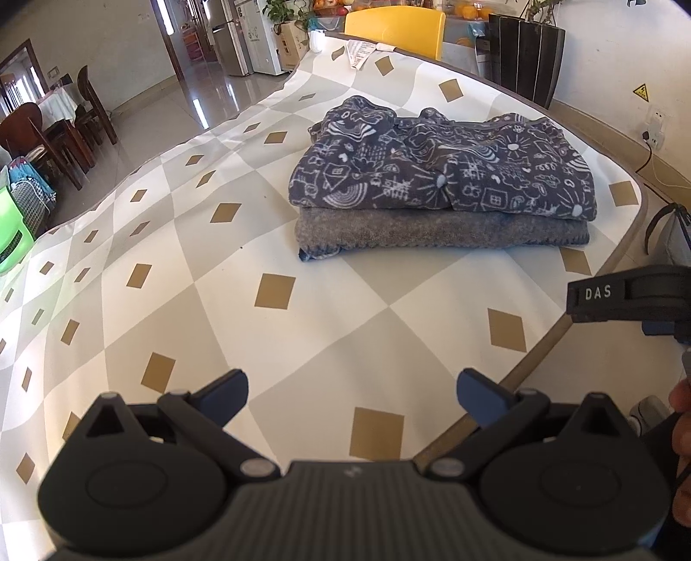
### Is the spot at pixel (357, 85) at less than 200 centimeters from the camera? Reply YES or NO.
YES

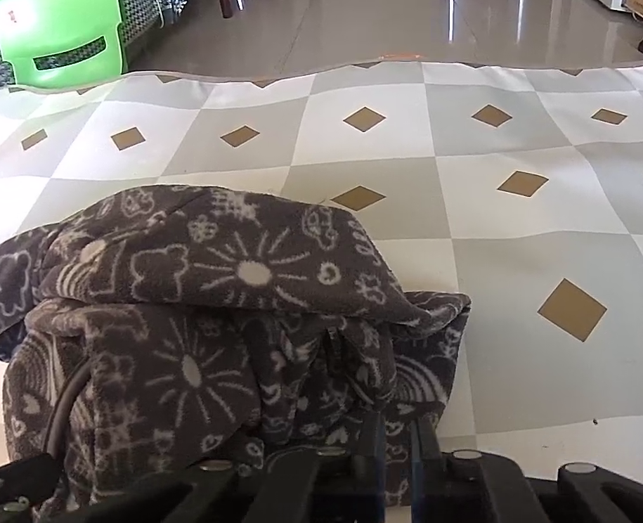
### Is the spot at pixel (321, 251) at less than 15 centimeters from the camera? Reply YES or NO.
NO

